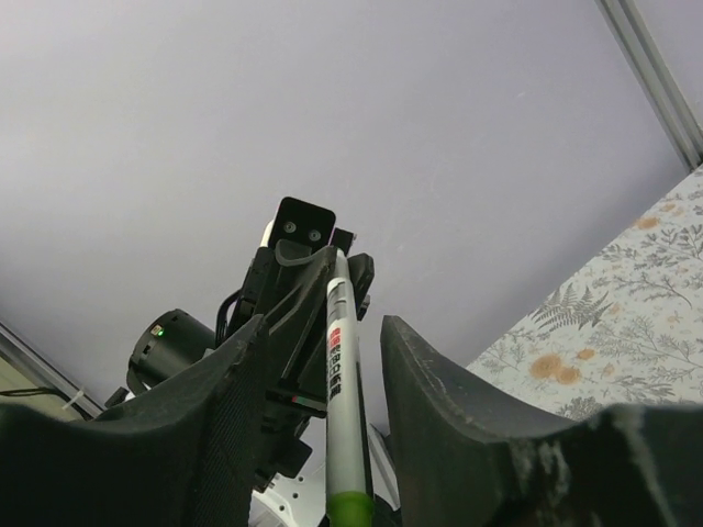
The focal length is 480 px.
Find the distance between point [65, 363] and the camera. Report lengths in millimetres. 695 mm
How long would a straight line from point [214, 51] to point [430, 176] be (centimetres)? 36.5 cm
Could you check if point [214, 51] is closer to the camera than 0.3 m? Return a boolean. False
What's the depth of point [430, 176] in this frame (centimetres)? 75.4 cm
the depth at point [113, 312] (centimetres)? 69.5 cm
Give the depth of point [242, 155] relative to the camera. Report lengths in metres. 0.689 m
